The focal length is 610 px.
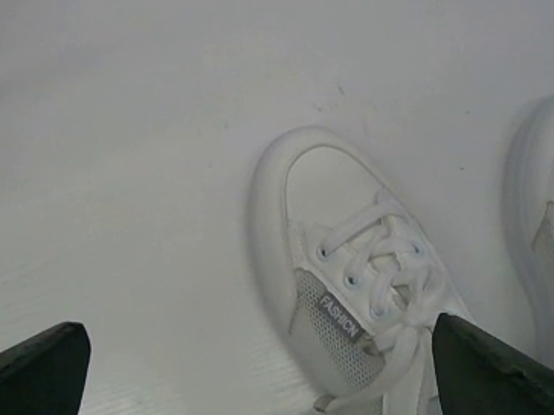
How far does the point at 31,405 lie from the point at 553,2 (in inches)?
16.03

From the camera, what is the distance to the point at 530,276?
1.059 feet

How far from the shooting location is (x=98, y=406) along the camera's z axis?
0.315 metres

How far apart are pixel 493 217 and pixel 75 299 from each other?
0.803 ft

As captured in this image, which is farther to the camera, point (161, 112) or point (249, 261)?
point (161, 112)

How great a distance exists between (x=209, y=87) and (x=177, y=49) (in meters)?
0.035

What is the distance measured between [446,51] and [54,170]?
0.835ft

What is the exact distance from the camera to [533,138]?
1.095 feet

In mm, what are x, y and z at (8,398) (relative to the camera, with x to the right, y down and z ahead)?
(-48, 34, 104)

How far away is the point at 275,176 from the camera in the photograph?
12.41 inches

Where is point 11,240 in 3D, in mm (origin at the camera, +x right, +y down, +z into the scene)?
(-154, 19, 348)

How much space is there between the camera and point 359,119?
0.374m

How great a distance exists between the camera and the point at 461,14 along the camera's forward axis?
40.0 centimetres

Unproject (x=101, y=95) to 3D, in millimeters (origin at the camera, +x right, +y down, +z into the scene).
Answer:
(-109, -69, 380)

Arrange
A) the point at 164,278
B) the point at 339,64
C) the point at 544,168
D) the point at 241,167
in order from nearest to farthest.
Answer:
the point at 544,168, the point at 164,278, the point at 241,167, the point at 339,64

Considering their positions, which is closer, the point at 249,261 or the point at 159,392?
the point at 159,392

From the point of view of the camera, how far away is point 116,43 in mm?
393

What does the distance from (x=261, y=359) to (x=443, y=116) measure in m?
0.184

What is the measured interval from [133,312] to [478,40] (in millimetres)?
273

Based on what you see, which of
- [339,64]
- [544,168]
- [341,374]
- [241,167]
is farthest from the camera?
[339,64]

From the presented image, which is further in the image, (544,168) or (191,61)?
(191,61)

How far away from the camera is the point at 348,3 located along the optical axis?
0.403 meters

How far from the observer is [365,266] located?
275mm
